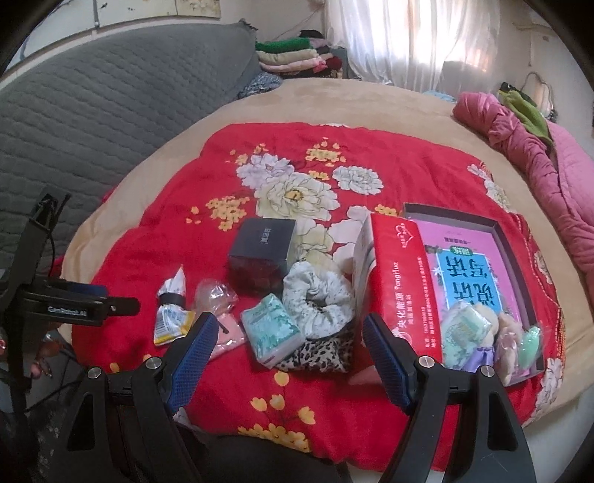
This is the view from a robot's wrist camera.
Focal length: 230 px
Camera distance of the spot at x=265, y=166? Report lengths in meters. 0.522m
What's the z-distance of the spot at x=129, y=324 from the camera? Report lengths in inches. 10.4in
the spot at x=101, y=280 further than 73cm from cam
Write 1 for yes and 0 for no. 0
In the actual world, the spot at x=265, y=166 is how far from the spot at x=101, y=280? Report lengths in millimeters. 441mm
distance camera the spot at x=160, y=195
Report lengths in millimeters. 450mm
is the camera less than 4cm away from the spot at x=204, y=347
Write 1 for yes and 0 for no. 0
